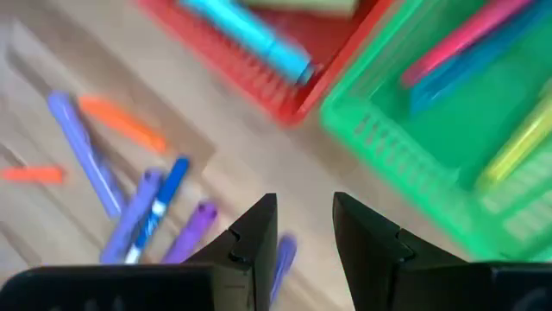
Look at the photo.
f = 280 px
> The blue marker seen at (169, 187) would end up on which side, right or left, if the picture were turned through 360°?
left
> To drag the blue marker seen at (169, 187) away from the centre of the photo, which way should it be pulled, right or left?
left
